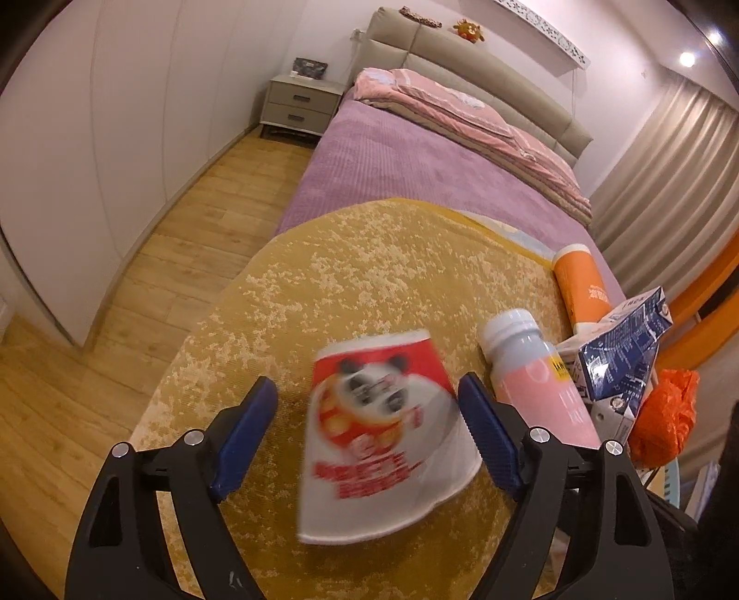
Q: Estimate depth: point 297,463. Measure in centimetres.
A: 11.0 cm
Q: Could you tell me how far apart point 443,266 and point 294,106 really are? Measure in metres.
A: 1.816 m
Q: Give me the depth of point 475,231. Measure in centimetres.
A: 25.4 cm
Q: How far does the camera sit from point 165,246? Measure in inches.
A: 35.8 in
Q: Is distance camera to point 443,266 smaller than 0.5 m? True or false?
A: true
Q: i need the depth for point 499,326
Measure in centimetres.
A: 15.7 cm
